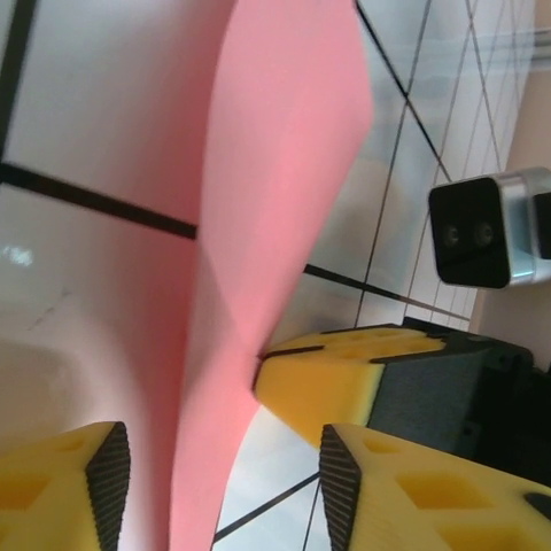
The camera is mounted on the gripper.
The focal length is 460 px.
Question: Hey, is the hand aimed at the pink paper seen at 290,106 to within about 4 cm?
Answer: no

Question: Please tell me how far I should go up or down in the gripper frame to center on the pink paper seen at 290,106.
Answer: up: 58 mm

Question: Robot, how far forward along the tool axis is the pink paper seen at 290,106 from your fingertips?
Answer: 79 mm

